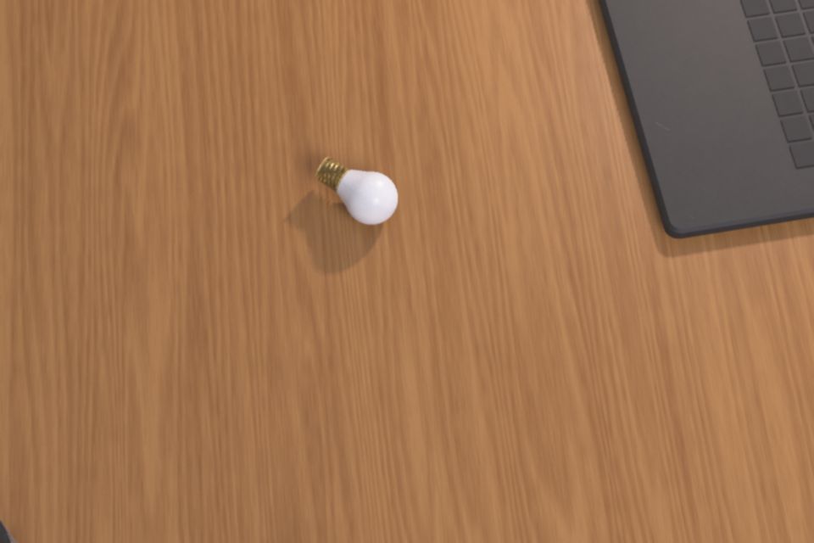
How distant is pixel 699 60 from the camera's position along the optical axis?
1.011m

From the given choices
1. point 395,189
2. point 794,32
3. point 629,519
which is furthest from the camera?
point 794,32

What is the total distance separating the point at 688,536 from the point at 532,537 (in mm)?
88

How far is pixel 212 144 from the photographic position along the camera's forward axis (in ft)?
3.241

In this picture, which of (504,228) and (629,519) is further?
(504,228)

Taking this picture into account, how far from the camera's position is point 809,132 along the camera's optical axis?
0.990 m

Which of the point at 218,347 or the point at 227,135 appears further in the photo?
the point at 227,135

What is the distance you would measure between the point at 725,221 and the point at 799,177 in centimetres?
5.8

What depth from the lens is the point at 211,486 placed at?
0.894m

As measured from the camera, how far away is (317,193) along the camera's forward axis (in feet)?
3.201

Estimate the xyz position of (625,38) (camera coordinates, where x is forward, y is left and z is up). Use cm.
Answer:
(101.7, -14.1, 15.1)

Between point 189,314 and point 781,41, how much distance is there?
1.378 feet

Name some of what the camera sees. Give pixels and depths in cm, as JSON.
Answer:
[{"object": "bulb", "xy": [360, 191], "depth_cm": 94.3}]

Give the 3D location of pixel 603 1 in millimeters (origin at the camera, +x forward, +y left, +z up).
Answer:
(1030, -129, 177)

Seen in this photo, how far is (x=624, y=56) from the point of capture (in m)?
1.011

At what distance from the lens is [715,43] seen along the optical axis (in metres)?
1.017

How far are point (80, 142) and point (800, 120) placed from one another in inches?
17.90

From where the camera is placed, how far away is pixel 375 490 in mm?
896
